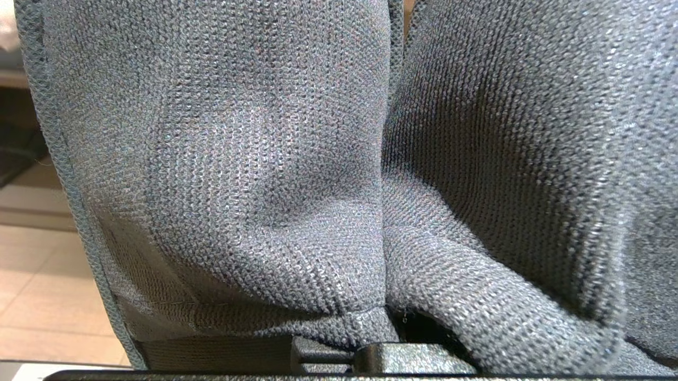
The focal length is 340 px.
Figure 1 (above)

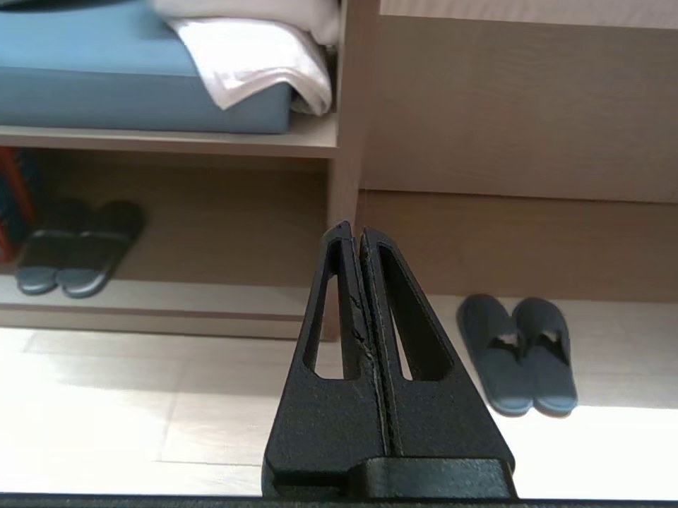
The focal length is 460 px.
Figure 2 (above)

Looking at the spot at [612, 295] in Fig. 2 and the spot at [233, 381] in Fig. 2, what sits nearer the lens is the spot at [233, 381] in Fig. 2.
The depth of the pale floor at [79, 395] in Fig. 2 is 77.9 centimetres.
